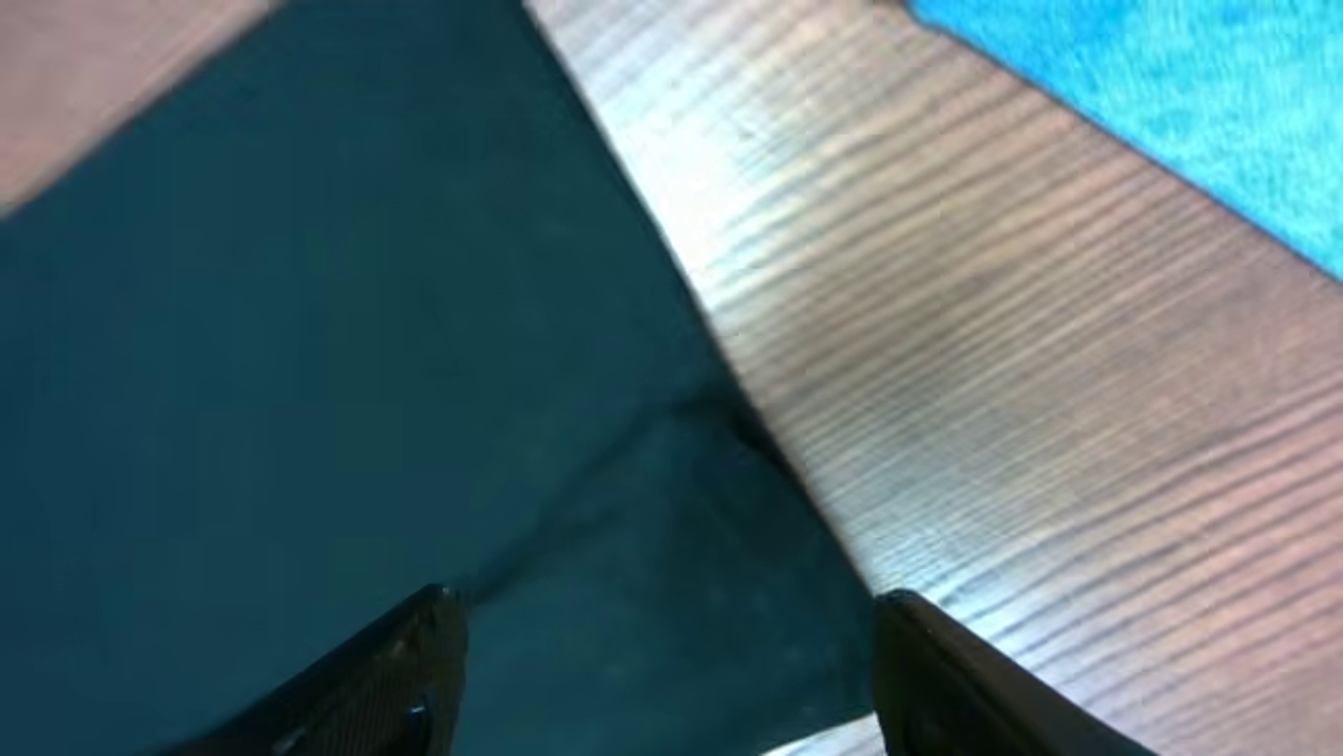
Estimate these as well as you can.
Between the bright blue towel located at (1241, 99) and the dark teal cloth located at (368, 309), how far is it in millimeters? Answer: 310 mm.
